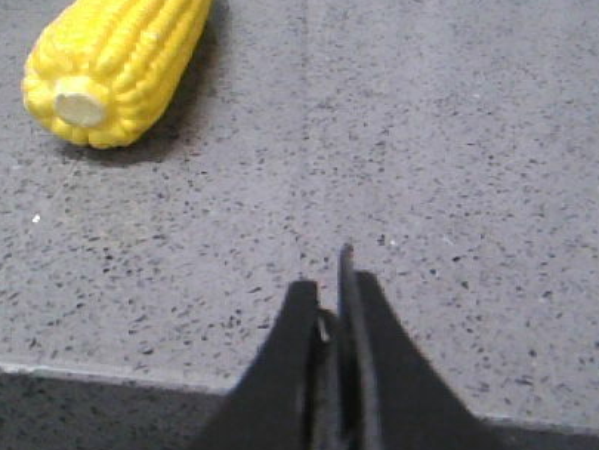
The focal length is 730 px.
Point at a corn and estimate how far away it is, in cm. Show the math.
Pixel: (107, 65)
Endpoints: (66, 7), (185, 67)
Span in pixels = sqrt((185 - 66)^2 + (67 - 7)^2) = 133 px
Real span ≈ 4.9 cm
Depth = focal length * real span / span in pixels = 730 * 4.9 / 133 = 26.9 cm
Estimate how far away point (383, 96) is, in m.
0.313
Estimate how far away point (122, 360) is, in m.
0.189
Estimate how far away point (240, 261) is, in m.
0.222
